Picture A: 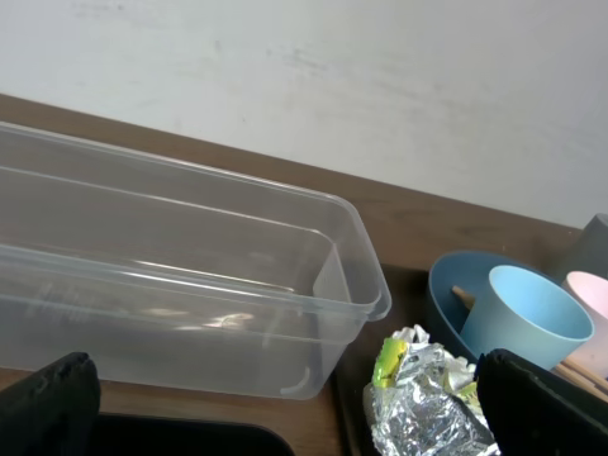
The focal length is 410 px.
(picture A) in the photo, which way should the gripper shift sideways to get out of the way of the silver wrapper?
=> left
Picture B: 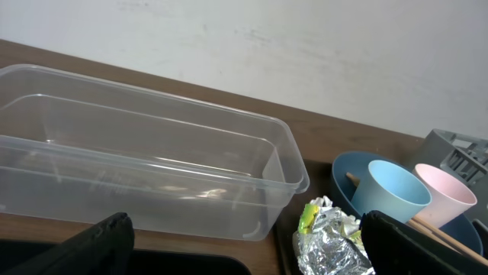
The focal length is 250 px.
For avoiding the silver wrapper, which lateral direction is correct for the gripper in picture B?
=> left
